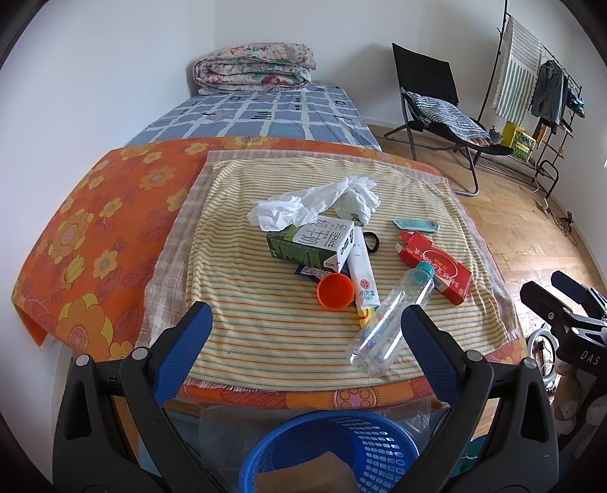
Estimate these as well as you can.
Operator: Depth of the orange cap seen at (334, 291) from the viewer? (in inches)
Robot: ~11.2 in
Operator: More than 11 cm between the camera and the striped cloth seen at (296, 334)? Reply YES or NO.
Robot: YES
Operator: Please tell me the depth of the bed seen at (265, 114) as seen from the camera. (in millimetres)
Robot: ~861 mm
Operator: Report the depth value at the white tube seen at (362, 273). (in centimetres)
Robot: ~31.2 cm
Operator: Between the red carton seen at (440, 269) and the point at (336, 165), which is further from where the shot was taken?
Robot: The point at (336, 165)
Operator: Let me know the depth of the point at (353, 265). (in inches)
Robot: ~12.5 in
